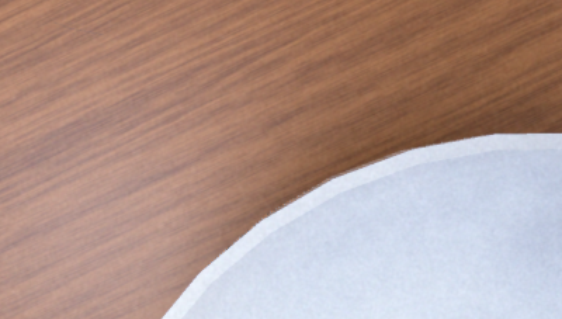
Q1. Camera-to-spot at (472, 207) range? No need to be exact. Reply in plain English.
A1. It's roughly 19 cm from the lens.

Q2. What is the distance between the camera and the bowl seen at (516, 314)? No need to be exact. Reply in plain English.
A2. The bowl seen at (516, 314) sits about 21 cm away.

Q3. How far apart, point to point, are the bowl seen at (516, 314) and the spot at (278, 137)? No need to be exact. Reply in plain English.
A3. That's roughly 9 cm.

